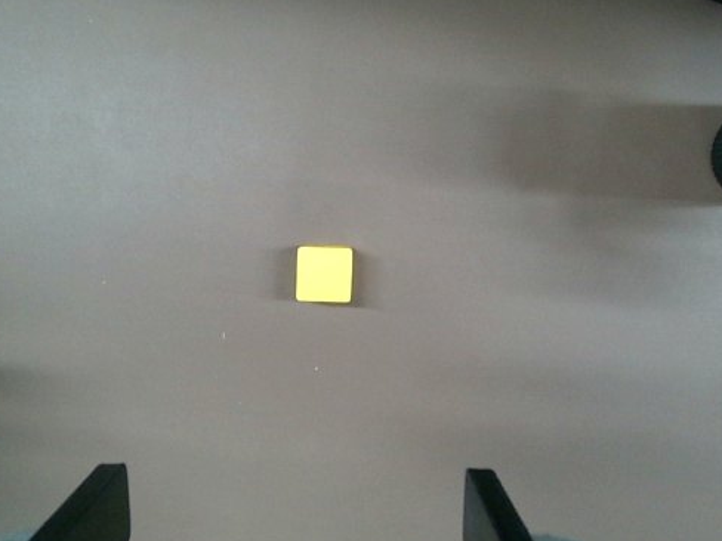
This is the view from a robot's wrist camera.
<question>Guess how far the spot at pixel 264,407 is from the lens.</question>
<answer>About 57.7cm.</answer>
<question>Compute the depth of the spot at pixel 289,207 in camera coordinates.</question>
<answer>About 56.1cm.</answer>
<question>Let me know the depth of the spot at pixel 11,364.</question>
<answer>About 56.6cm.</answer>
<question>Let me know whether the spot at pixel 203,461 is farther from the camera than 39cm. True or false?</question>
<answer>True.</answer>
<question>Distance of the spot at pixel 466,324 from the lens?</question>
<answer>About 57.5cm.</answer>
